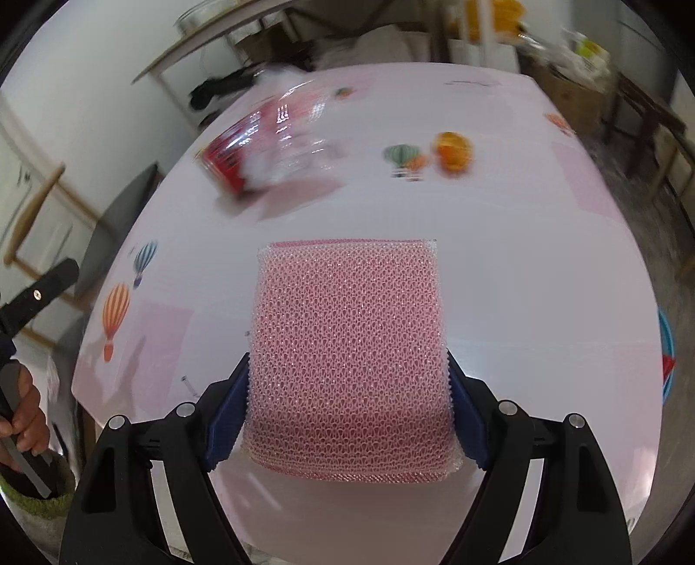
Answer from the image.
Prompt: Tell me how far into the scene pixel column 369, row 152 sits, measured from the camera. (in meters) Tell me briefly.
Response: Relative to the camera, pixel column 369, row 152 sits at a depth of 0.229 meters.

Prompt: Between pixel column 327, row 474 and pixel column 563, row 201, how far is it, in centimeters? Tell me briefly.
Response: The distance separating pixel column 563, row 201 and pixel column 327, row 474 is roughly 23.9 centimeters.

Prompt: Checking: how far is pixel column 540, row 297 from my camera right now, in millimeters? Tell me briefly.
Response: The z-distance from the camera to pixel column 540, row 297 is 129 millimeters.

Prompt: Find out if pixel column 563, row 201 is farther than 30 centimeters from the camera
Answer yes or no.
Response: no

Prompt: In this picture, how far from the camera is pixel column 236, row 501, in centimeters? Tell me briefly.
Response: From where the picture was taken, pixel column 236, row 501 is about 11.7 centimeters away.

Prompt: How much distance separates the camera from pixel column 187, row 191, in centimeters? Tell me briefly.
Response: The camera sees pixel column 187, row 191 at a depth of 29.8 centimeters.

